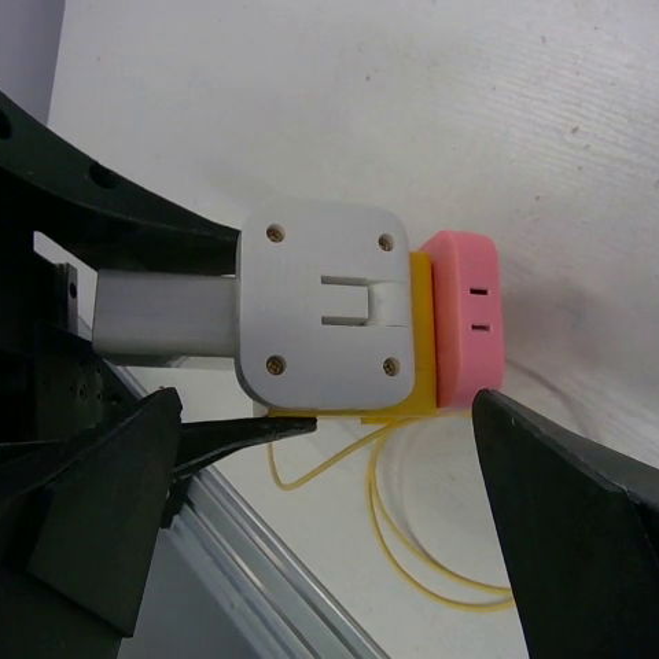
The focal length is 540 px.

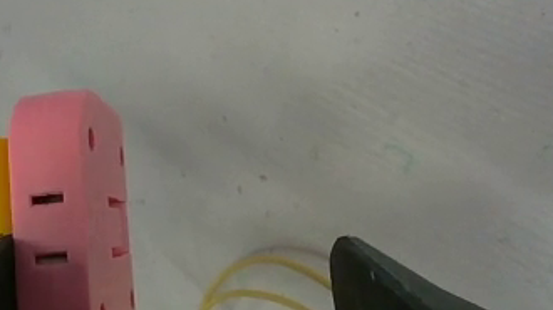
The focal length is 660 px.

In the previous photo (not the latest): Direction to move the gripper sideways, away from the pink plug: left.
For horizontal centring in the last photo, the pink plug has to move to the right.
